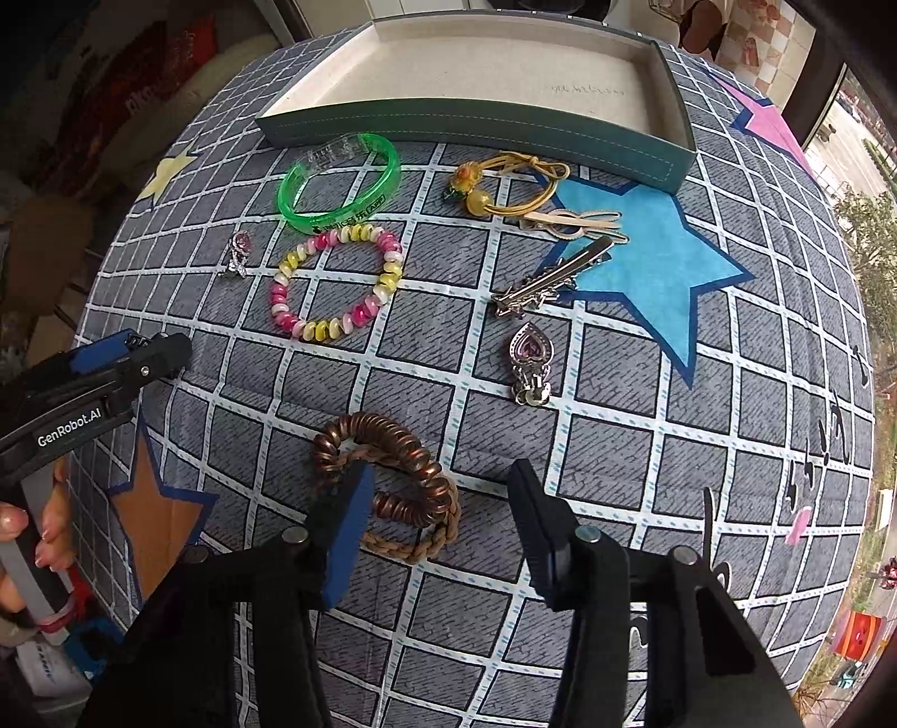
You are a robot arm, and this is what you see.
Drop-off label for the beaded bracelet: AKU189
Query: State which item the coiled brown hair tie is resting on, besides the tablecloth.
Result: a braided brown band
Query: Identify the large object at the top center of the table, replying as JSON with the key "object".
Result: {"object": "open empty box"}
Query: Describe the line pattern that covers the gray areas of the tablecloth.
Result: a white grid
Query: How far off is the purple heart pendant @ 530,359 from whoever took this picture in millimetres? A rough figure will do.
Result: 135 mm
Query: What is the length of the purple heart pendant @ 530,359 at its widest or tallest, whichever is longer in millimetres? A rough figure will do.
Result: 35 mm
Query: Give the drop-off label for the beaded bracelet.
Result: AKU189
